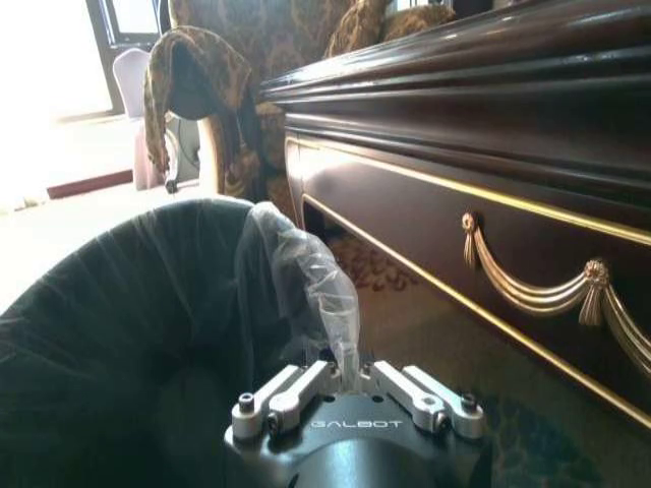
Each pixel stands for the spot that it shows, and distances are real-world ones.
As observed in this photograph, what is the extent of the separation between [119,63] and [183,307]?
3.527 m

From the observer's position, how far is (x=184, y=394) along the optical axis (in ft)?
0.774

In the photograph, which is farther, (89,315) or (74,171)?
(74,171)

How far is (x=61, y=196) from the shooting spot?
3.047m

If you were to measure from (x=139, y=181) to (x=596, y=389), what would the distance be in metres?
3.218

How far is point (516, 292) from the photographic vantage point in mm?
285

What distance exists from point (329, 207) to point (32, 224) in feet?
8.978

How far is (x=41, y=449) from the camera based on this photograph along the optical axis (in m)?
0.190

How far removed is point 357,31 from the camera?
1.448 m

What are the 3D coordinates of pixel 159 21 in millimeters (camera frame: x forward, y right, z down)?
(3165, -1637, -1650)

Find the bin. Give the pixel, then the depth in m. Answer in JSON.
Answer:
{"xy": [122, 306], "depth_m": 0.224}

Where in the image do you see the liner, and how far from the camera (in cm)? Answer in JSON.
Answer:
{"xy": [316, 286], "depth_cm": 21.2}

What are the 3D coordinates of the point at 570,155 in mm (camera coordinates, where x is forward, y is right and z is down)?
(228, 166, -50)

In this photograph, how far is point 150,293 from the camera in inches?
9.08

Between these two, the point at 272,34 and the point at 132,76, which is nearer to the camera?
the point at 272,34

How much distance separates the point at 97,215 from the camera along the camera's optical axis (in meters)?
2.326

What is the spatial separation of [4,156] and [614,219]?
12.869 feet

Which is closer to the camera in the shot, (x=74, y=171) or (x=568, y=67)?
(x=568, y=67)

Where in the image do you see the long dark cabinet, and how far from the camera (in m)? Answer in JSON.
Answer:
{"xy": [477, 194], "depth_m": 0.311}

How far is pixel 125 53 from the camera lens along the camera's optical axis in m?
2.997
